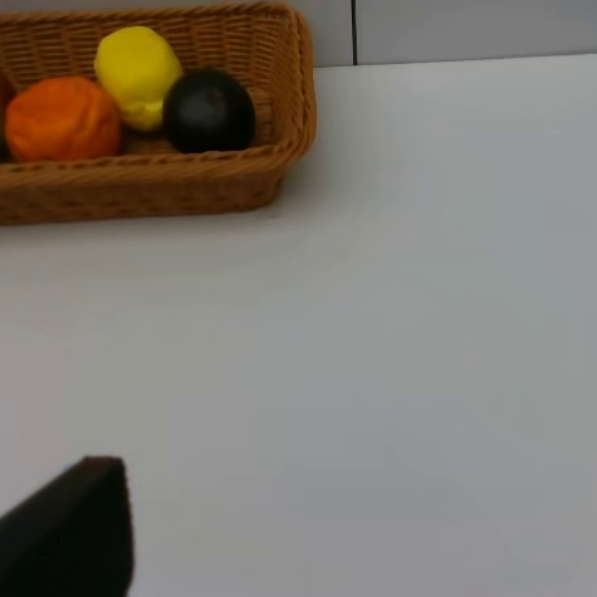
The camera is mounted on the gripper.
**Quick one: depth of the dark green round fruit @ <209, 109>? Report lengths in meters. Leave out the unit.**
0.511

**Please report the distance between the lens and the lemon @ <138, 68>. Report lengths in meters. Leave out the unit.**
0.530

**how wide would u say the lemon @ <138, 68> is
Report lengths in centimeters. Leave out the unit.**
5.3

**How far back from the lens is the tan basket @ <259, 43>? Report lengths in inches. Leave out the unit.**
23.7

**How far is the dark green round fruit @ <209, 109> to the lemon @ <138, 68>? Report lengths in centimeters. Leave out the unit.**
6.5

